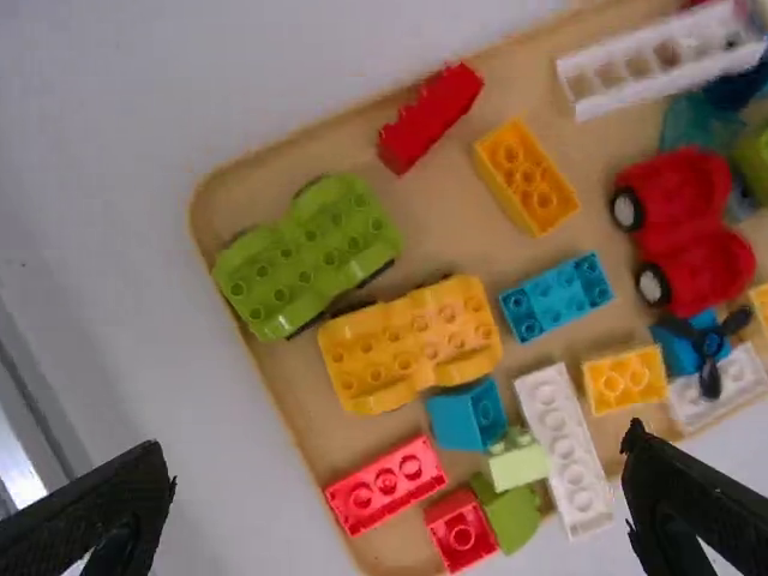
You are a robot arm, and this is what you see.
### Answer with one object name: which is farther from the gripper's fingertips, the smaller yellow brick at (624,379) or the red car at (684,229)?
red car

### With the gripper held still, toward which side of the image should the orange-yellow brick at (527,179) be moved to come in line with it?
left

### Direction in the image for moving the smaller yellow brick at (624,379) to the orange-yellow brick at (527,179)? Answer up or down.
up

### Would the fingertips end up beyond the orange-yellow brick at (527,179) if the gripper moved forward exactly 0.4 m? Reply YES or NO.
YES.

